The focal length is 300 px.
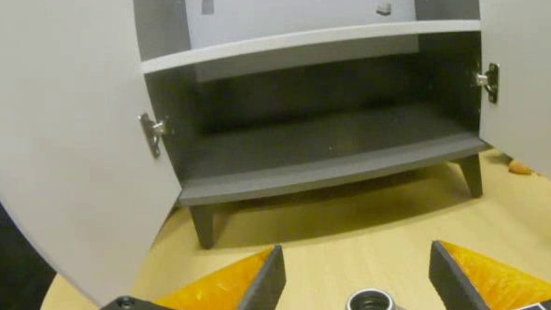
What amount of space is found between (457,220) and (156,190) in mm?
404

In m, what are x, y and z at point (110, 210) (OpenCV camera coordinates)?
(-0.152, 0.059, 0.236)

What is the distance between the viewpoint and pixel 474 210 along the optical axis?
374 millimetres

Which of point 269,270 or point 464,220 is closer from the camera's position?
point 269,270

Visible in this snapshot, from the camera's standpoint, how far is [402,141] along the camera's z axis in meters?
0.396

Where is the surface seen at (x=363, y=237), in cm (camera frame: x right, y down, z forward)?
(11.9, 13.7, 40.1)

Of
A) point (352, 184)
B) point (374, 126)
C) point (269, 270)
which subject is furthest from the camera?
point (352, 184)

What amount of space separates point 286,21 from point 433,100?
34.3 cm

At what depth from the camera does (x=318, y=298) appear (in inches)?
12.81

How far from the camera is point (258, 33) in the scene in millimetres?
557

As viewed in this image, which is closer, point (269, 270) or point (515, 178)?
point (269, 270)

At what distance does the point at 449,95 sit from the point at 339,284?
37.8 cm

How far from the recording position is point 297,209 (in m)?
0.497

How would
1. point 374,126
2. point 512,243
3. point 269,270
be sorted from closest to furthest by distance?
point 269,270 < point 512,243 < point 374,126

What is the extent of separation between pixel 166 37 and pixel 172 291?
440 mm

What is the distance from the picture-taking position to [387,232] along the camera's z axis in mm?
398

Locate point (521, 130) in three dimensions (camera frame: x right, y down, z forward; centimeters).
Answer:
(27.6, -2.5, 25.4)

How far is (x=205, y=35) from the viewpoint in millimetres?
562

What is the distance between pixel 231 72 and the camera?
0.557 m

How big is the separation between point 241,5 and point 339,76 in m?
0.262

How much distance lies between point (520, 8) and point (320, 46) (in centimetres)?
37.5

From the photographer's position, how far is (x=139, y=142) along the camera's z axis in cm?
30.6

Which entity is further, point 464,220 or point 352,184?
point 352,184
